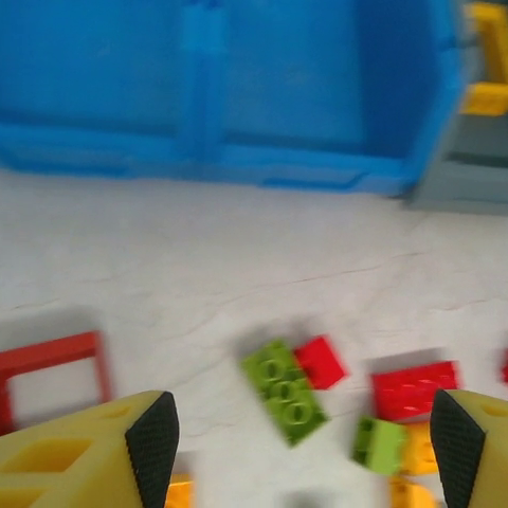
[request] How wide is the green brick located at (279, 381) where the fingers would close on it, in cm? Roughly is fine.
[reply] It's about 3 centimeters across.
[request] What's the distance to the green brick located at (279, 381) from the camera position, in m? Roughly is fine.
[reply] Roughly 0.27 meters from the viewpoint.
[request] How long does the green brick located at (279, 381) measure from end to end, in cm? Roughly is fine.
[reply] Around 6 centimeters, longest side.
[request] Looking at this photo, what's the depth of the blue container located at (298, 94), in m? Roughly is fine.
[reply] Close to 0.35 meters.
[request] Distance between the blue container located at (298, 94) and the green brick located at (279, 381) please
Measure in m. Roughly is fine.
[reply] Straight line: 0.23 meters.
